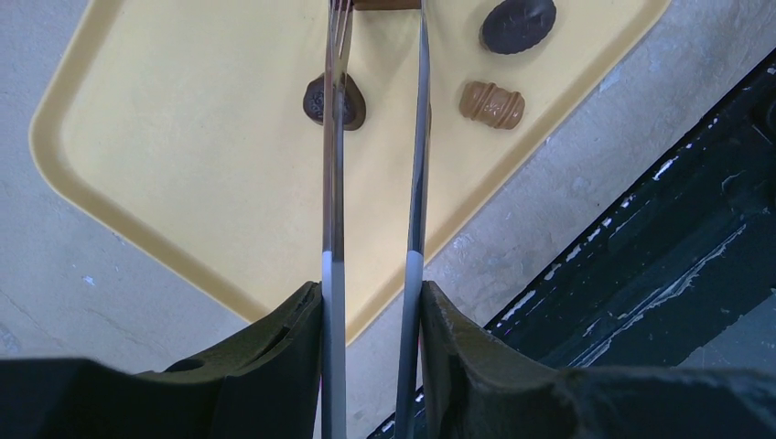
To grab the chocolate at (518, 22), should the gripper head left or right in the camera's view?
right
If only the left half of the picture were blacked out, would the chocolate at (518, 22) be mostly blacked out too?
no
